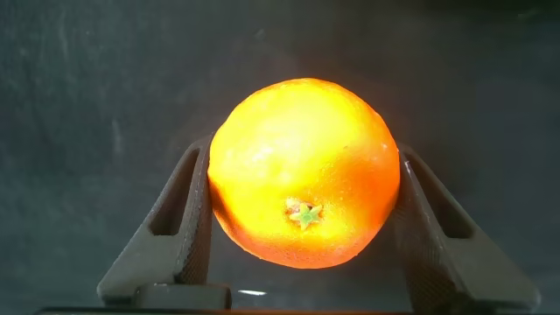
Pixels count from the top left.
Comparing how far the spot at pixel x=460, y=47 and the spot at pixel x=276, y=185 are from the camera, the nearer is the spot at pixel x=276, y=185.
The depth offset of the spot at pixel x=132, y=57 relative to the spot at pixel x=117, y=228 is -5.3 cm.
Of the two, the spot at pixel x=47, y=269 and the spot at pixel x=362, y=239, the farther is the spot at pixel x=47, y=269.
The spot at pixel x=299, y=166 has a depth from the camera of 9.0 cm.
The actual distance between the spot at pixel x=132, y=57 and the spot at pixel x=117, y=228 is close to 14.1 cm.
